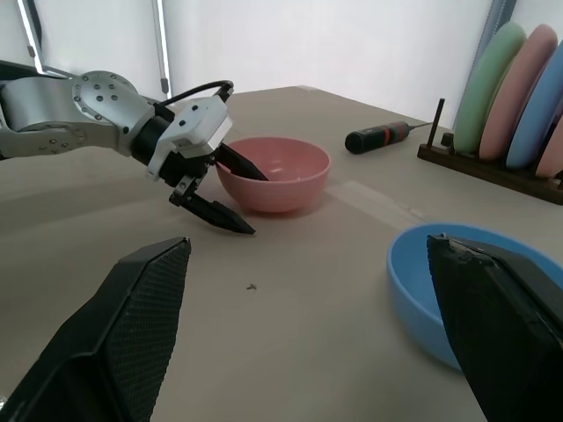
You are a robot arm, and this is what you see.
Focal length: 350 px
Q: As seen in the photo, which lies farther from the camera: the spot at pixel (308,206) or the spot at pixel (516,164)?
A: Of the spot at pixel (308,206) and the spot at pixel (516,164), the one sitting further away is the spot at pixel (516,164).
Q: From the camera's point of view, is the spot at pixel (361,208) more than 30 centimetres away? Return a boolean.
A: true
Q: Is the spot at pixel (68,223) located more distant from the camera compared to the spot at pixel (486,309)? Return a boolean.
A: true
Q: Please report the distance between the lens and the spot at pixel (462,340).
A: Looking through the camera, the spot at pixel (462,340) is about 8.0 centimetres away.
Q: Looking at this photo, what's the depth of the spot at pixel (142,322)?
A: From the viewpoint of this photo, the spot at pixel (142,322) is 7.0 centimetres away.
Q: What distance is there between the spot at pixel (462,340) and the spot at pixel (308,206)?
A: The spot at pixel (462,340) and the spot at pixel (308,206) sit about 33.4 centimetres from each other.
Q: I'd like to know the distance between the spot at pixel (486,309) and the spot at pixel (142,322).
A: Straight-line distance, the spot at pixel (486,309) to the spot at pixel (142,322): 7.0 centimetres.
